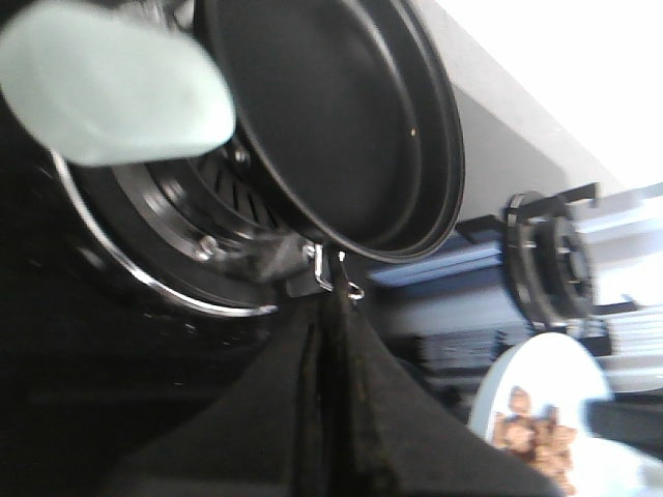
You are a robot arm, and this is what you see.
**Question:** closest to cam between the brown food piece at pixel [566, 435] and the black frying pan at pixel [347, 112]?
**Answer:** the black frying pan

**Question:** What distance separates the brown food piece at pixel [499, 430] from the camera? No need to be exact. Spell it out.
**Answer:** thirty centimetres

